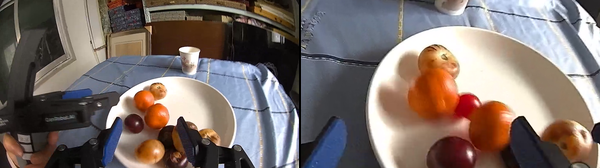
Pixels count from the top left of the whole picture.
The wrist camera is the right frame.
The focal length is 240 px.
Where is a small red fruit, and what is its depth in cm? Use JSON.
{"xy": [468, 105], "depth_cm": 22.3}
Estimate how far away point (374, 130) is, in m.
0.178
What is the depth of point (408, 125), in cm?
21.9
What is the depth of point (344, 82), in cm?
25.1
